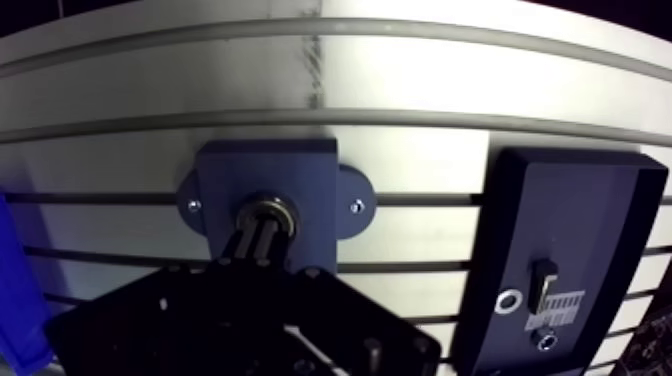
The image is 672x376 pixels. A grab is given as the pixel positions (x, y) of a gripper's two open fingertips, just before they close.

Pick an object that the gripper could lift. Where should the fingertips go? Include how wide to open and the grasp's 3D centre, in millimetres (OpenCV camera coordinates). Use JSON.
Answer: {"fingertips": [[520, 348], [563, 322]], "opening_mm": 43, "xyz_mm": [175, 115, 270]}

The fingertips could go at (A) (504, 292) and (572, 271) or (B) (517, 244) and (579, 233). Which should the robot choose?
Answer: A

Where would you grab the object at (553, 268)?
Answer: [[517, 292], [559, 282]]

